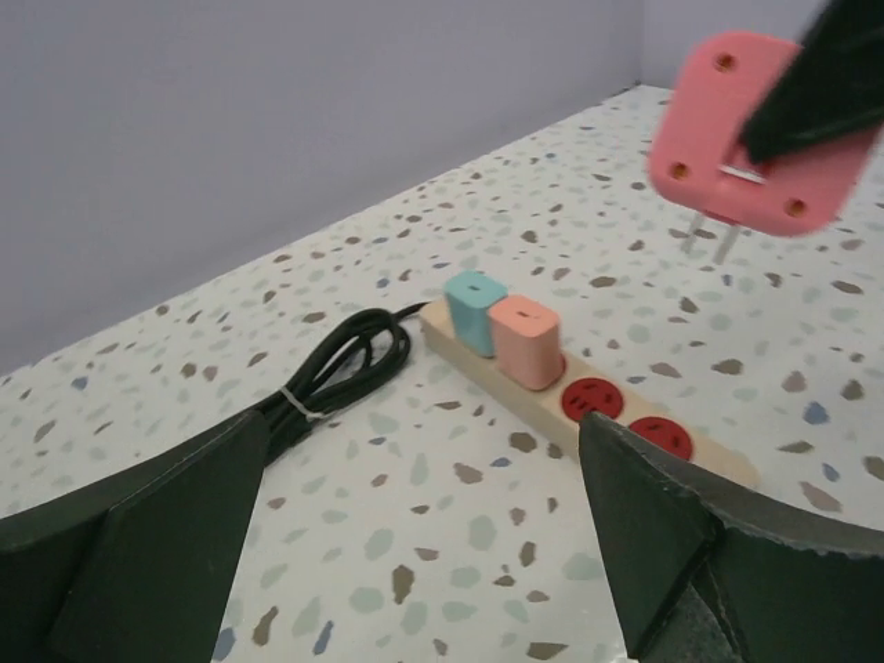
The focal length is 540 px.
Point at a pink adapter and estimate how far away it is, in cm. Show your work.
Pixel: (790, 196)
Opposite edges: (665, 117), (849, 190)
Span in the image = sqrt((849 - 665)^2 + (190 - 117)^2) = 198 px
True span ≈ 6.4 cm
Depth = focal length * true span / span in the image = 540 * 6.4 / 198 = 17.5 cm
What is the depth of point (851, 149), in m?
0.168
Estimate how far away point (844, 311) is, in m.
0.378
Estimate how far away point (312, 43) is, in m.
0.544
